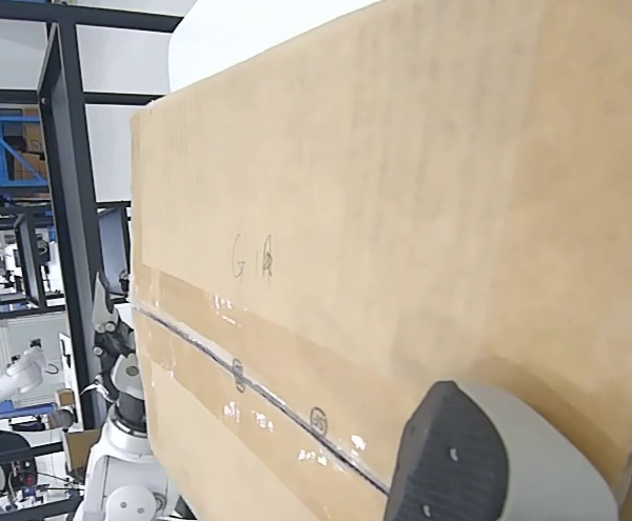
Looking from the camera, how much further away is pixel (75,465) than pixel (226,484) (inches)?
around 21.3 inches
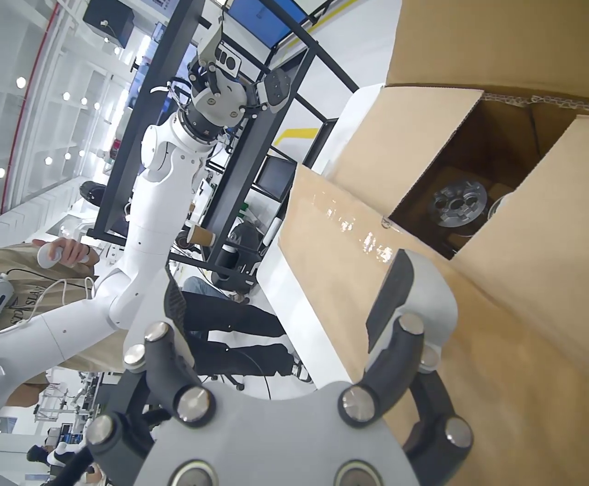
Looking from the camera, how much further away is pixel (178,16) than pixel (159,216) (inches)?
around 2.6 inches
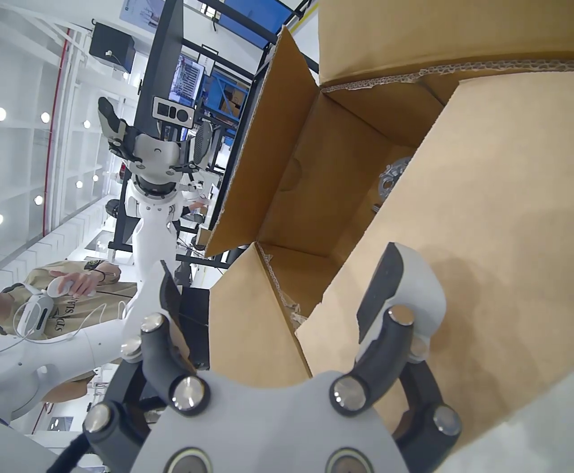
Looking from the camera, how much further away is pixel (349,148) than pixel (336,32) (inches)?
around 4.4 inches
